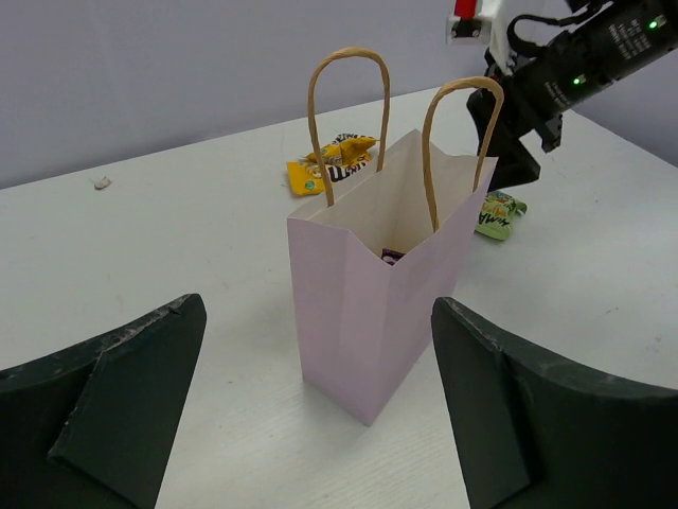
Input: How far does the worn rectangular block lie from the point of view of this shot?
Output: No worn rectangular block in view
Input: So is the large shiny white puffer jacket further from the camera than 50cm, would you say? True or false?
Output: Not in the image
